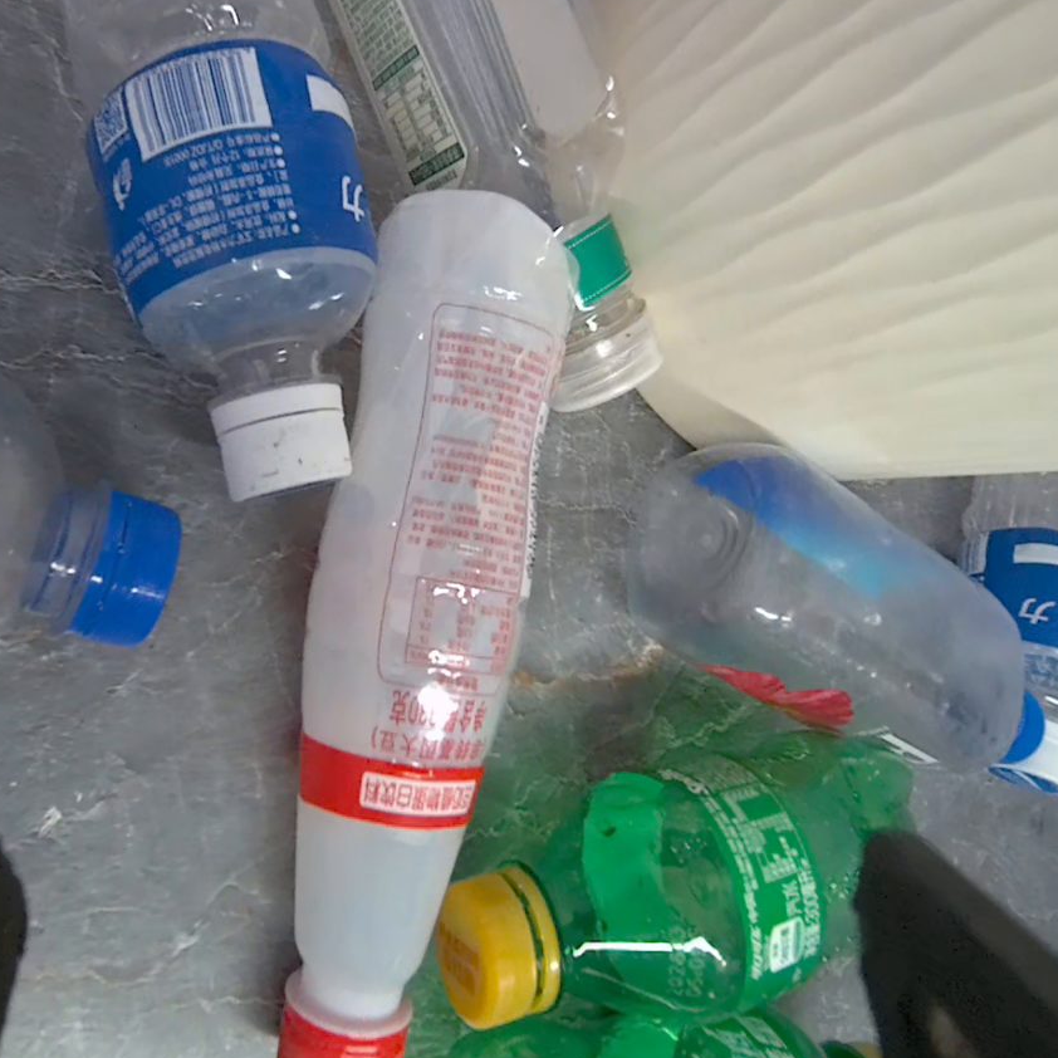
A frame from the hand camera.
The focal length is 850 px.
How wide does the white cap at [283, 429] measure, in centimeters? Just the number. 2.8
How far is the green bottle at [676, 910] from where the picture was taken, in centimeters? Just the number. 21.7
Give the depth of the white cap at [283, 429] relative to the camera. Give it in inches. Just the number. 7.5
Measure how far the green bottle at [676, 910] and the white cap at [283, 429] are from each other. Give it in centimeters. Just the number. 15.3
